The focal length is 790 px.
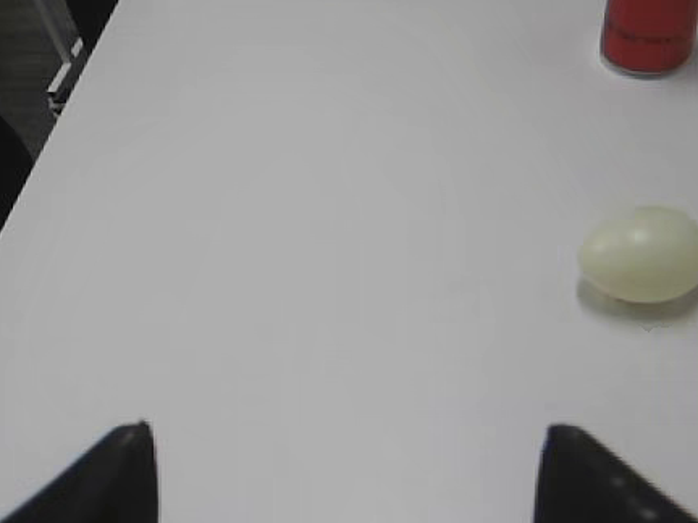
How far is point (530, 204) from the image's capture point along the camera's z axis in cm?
44.2

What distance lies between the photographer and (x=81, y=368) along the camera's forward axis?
39.3cm

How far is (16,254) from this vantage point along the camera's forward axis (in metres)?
0.44

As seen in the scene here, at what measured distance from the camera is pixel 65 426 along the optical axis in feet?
1.22

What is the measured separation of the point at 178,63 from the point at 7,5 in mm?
1819

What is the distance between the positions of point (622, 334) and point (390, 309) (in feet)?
0.37

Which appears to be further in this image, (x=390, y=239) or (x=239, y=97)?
(x=239, y=97)

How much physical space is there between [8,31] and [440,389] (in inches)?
78.53

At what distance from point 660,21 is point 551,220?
143 mm

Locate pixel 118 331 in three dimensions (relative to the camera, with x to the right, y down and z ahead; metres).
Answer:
(-0.118, 0.036, 0.405)

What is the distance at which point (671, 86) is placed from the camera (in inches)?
19.59

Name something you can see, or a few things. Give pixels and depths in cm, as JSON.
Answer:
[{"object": "white table", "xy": [293, 154], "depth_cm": 48.3}, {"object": "smooth pale egg", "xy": [643, 252], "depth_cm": 36.2}]

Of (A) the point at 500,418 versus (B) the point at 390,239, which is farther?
(B) the point at 390,239

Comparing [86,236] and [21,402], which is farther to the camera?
[86,236]

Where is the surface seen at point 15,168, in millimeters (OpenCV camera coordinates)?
(-347, -97, 822)

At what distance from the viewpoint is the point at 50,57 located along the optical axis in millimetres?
1939

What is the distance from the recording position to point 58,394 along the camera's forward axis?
38.4 centimetres

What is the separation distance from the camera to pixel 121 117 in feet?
1.71
